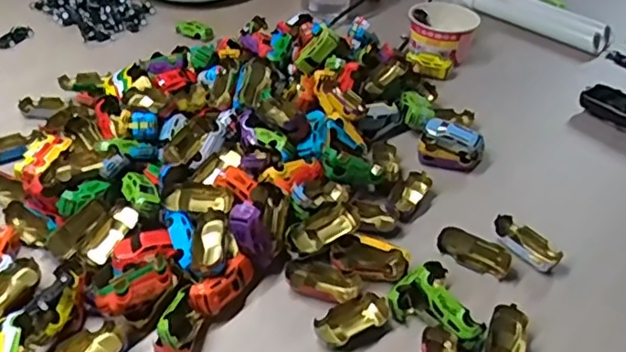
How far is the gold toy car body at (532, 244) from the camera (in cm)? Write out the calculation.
Endpoints: (494, 219), (557, 264)
True size: about 7.2 cm
Size in the image = sqrt((557 - 494)^2 + (264 - 219)^2) = 77 px
Focal length: about 590 px
Distance = focal length * true size / size in the image = 590 * 7.2 / 77 = 55.2 cm
